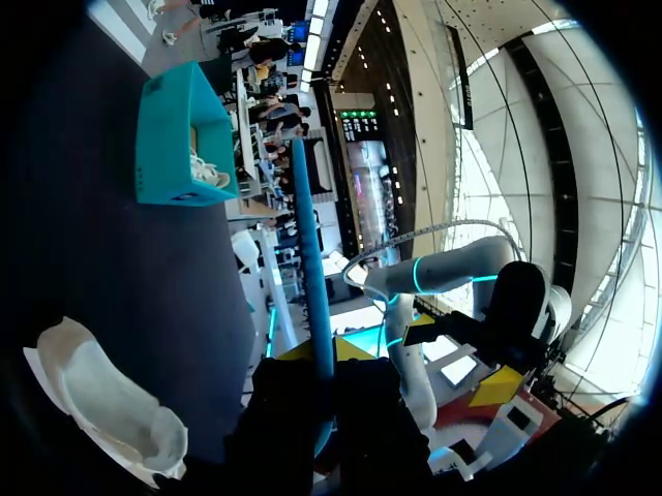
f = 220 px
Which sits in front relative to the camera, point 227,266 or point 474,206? point 227,266
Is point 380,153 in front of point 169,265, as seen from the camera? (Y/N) N
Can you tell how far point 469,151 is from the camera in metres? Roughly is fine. 4.6
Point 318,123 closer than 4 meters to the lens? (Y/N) N
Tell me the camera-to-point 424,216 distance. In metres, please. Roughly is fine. 6.0
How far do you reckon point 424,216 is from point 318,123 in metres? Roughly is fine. 4.9
